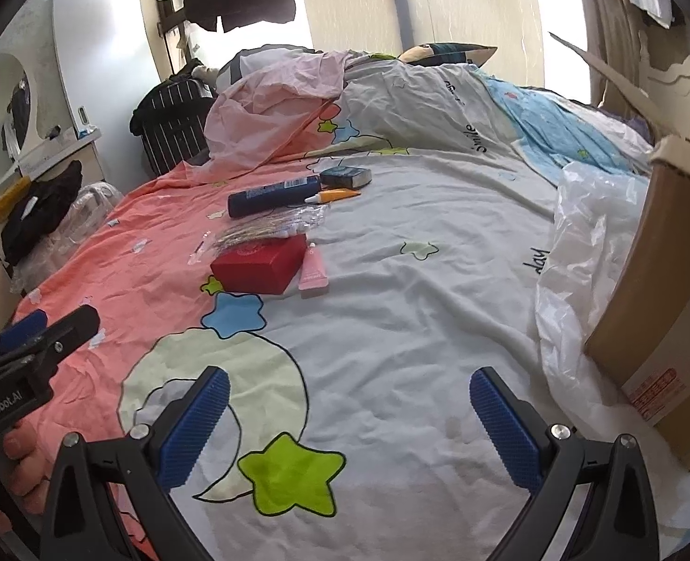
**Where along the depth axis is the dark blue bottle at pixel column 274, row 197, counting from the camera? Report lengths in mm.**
Approx. 373 mm

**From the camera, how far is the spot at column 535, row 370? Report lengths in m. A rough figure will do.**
Approx. 0.15 m

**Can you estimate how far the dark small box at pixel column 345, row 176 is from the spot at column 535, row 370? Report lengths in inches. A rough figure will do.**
Approx. 13 in

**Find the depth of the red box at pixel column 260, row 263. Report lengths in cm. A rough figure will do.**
Approx. 23 cm

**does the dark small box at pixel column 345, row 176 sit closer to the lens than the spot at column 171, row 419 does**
No

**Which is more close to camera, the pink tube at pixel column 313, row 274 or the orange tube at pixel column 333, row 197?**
The pink tube

